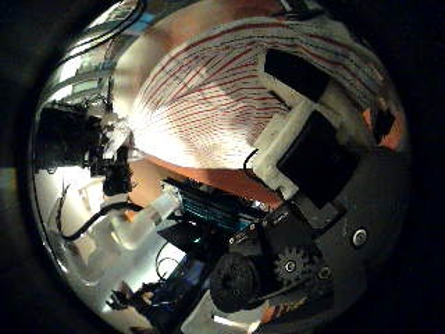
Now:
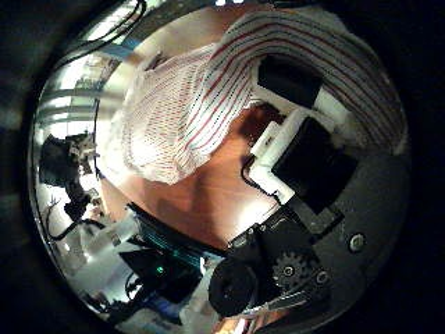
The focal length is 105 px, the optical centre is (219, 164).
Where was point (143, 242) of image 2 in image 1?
[179, 216]
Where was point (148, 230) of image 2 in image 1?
[190, 203]
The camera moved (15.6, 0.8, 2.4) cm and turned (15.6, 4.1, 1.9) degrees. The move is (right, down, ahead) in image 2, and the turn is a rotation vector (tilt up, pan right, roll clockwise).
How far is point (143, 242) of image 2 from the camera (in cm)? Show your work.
Same point in image 1: (179, 216)
Lens distortion: too large to triangulate
Estimated depth ≈ 38.6 cm
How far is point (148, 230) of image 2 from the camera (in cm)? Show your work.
Same point in image 1: (190, 203)
Lens distortion: too large to triangulate
Estimated depth ≈ 35.5 cm
